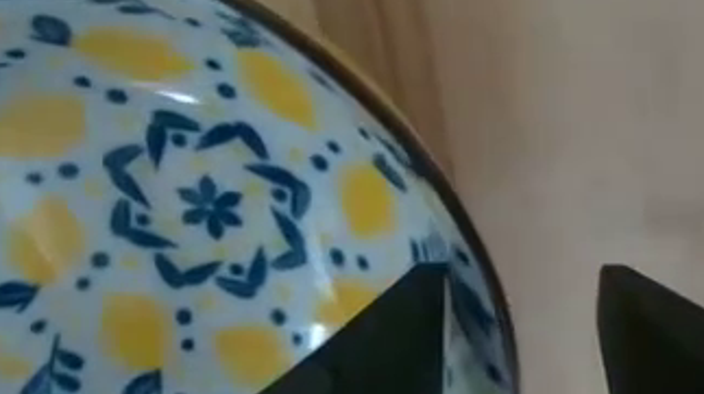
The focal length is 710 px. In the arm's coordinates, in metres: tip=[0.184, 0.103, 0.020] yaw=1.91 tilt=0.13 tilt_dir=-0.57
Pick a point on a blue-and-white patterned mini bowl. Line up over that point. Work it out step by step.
Blue-and-white patterned mini bowl: at (99, 194)
Spot straight below the gripper: (524, 293)
Gap right in the picture ~ -0.080 m
Gap up in the picture ~ 0.004 m
Picture right, in the arm's axes = (cos(yaw), sin(yaw)) = (cos(1.91), sin(1.91)) = (-0.333, 0.943)
Picture up, in the arm's axes = (-sin(yaw), cos(yaw)) = (-0.943, -0.333)
Move = gap right * picture right + gap up * picture up = -0.080 * (-0.333, 0.943) + 0.004 * (-0.943, -0.333) = (0.023, -0.077) m
New position = tip + move = (0.184, 0.103) + (0.023, -0.077) = (0.207, 0.026) m
Length of the move = sqrt(0.023**2 + (-0.077)**2) = 0.080 m
Lined up already (within 0.02 m)? 0.080 >= 0.02, so no
